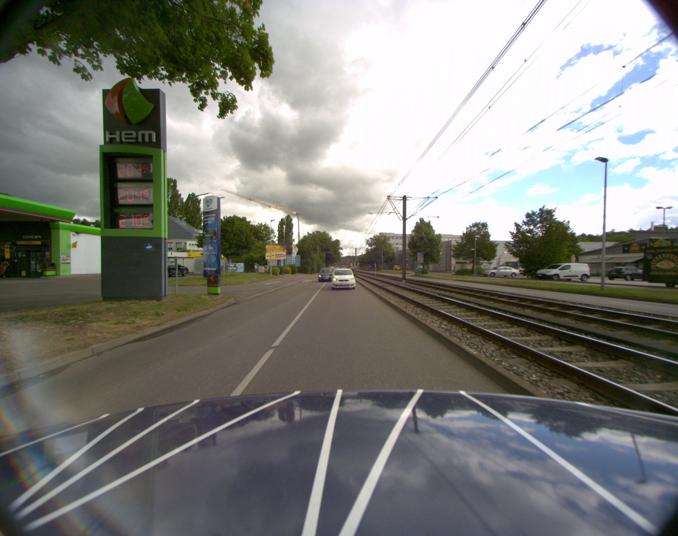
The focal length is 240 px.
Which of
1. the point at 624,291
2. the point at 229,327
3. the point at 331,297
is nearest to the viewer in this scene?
the point at 229,327

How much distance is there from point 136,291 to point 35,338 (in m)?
3.88

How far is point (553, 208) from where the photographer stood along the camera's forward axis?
1017 inches

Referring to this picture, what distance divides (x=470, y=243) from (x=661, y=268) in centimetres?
2331

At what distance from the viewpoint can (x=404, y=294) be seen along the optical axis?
539 inches

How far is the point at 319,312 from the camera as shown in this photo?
350 inches

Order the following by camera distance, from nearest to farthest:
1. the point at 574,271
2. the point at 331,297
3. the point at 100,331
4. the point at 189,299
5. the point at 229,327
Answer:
the point at 100,331
the point at 229,327
the point at 189,299
the point at 331,297
the point at 574,271

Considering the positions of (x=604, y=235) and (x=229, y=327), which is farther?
(x=604, y=235)

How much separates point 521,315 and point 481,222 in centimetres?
3871

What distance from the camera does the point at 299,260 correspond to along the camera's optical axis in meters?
56.4

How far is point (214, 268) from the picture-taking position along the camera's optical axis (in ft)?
68.1

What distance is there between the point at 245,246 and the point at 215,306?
26.0 meters

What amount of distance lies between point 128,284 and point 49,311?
2.07m

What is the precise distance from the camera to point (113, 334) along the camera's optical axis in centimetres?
544

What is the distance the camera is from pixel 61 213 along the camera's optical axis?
59.5 ft

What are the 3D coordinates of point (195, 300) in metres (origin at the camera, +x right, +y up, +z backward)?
(-6.23, -1.26, -10.20)

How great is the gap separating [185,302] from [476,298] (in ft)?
40.8

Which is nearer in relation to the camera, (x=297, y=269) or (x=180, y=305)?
(x=180, y=305)

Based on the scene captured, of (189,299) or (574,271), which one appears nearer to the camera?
(189,299)

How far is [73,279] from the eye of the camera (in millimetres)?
18591

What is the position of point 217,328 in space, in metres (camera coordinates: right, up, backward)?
(-3.55, -1.66, -6.89)

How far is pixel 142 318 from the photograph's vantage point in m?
6.81

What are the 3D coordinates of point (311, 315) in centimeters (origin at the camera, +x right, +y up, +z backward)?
(-103, -158, -846)
